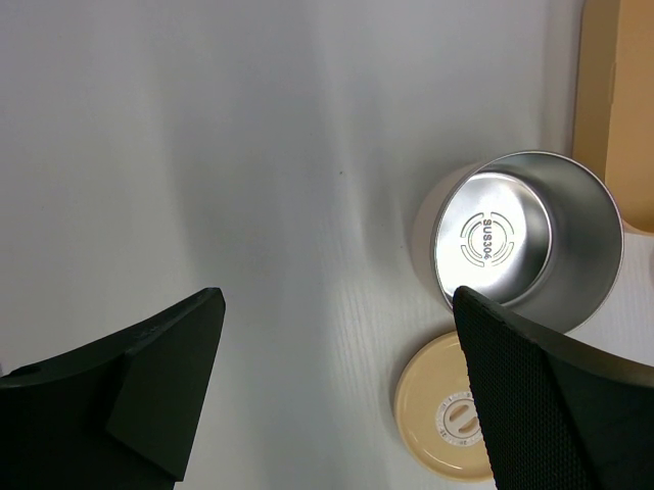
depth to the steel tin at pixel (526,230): 11.2 inches
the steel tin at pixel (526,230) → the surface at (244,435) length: 10.1 inches
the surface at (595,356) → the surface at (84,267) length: 12.0 inches
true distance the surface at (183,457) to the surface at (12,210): 10.1 inches
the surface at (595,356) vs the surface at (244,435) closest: The surface at (595,356)
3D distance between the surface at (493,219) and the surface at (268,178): 6.4 inches
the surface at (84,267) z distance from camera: 11.1 inches
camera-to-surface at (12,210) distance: 10.8 inches
